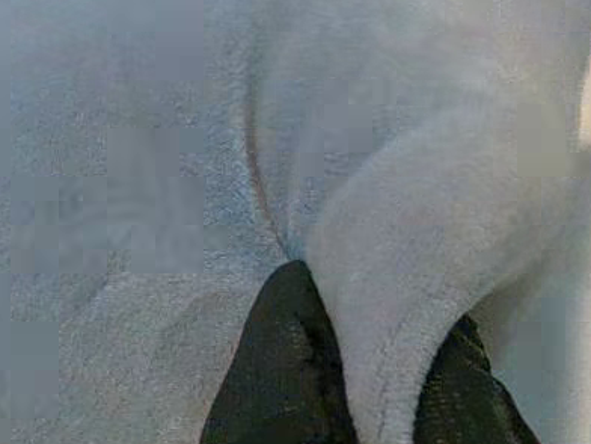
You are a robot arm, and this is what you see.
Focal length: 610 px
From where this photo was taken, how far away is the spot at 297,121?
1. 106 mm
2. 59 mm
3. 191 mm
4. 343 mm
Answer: 1. 106 mm
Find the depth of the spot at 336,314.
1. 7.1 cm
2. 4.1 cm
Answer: 1. 7.1 cm
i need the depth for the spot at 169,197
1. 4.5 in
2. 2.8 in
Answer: 1. 4.5 in
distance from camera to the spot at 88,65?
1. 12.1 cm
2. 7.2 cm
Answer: 1. 12.1 cm
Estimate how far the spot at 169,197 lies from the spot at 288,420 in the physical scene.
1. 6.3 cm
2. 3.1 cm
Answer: 1. 6.3 cm
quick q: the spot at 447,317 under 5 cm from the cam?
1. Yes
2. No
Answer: 2. No
